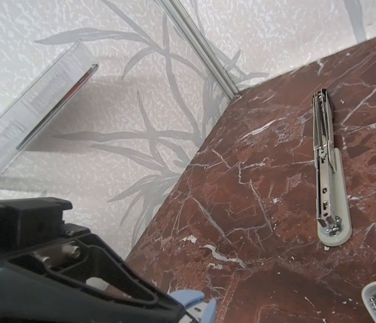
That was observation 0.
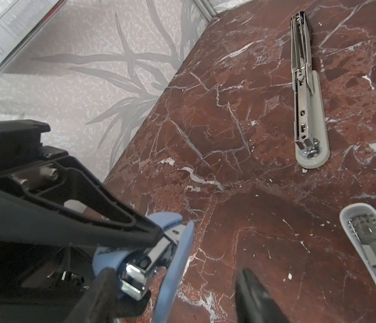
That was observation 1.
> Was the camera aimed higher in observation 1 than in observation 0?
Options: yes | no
no
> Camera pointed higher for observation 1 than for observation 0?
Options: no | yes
no
